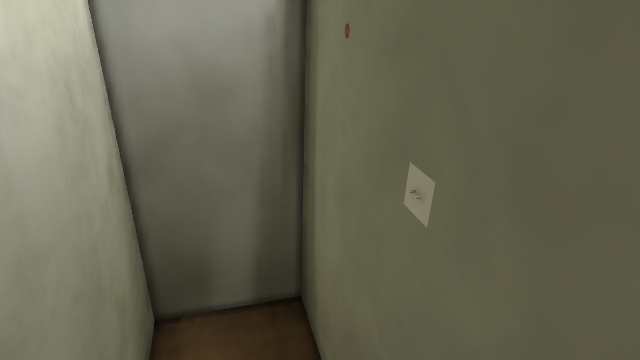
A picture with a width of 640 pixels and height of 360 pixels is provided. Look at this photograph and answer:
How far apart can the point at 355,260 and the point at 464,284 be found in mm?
435

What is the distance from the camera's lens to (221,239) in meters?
1.435

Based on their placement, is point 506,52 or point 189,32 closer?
point 506,52

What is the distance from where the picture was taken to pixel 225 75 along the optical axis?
1186 mm

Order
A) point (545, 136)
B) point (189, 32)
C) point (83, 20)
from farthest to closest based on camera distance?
point (189, 32) → point (83, 20) → point (545, 136)

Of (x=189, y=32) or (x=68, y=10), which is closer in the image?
(x=68, y=10)

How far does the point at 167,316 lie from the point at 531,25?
5.176 ft

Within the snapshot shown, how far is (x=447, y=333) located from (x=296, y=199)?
0.948 meters

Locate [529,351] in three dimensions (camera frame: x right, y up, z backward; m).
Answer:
(0.222, -0.182, -0.402)

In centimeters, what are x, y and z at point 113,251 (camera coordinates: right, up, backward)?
(-56.9, -19.7, -104.4)

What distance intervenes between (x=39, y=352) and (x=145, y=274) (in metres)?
0.841

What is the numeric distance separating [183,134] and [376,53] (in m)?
0.763

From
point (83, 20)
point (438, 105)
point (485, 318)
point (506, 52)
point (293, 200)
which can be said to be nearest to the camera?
point (506, 52)

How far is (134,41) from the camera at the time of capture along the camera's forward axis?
108.0 cm

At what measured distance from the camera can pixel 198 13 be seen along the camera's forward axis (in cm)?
109.3

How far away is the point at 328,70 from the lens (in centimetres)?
100.0

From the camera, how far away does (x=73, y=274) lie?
0.760 metres

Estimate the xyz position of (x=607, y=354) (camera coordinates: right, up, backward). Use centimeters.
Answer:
(24.2, -14.7, -31.8)

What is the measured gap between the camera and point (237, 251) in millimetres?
1478

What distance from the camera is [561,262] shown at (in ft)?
1.163

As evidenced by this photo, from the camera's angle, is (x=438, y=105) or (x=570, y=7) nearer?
(x=570, y=7)

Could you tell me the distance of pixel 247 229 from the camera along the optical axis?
1447 millimetres

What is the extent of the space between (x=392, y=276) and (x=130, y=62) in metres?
0.945
